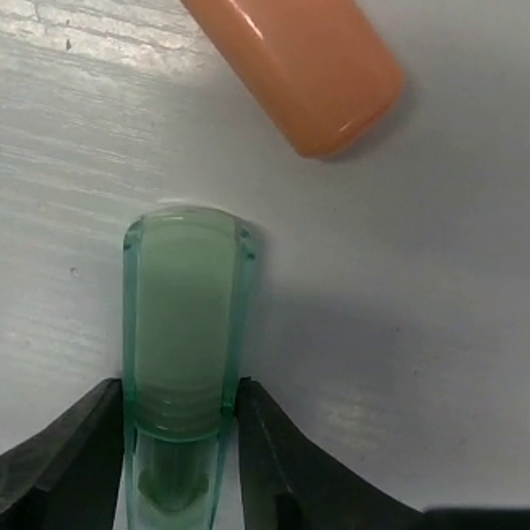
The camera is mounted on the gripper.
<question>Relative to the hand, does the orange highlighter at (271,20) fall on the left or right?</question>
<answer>right</answer>
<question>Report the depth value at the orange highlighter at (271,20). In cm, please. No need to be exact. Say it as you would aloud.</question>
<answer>eleven centimetres</answer>
